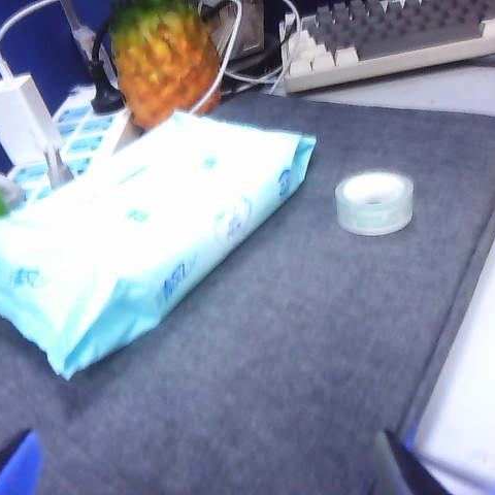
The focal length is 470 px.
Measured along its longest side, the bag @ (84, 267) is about 22 cm.
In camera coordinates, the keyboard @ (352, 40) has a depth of 50 cm.
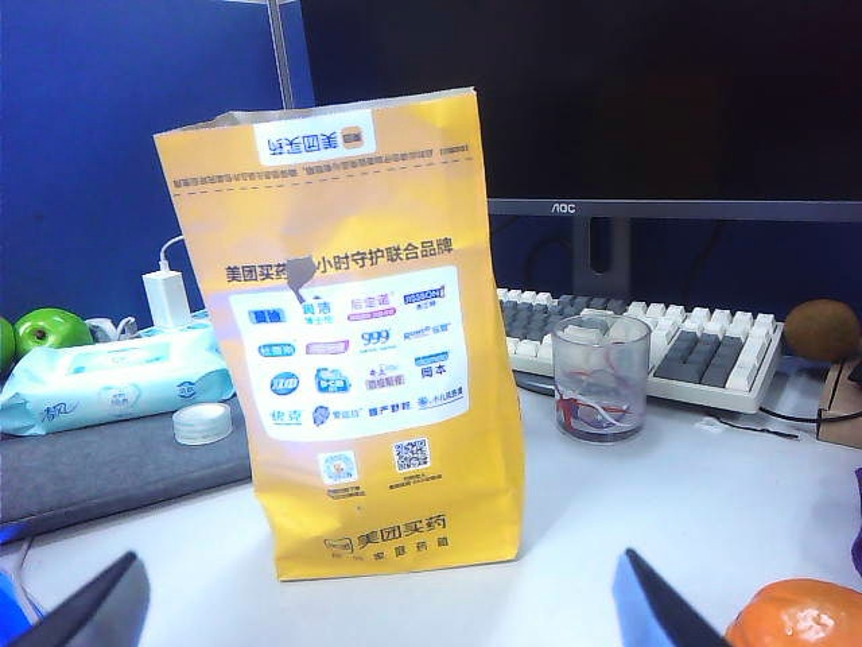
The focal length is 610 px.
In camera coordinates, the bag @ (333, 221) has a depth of 29 cm.
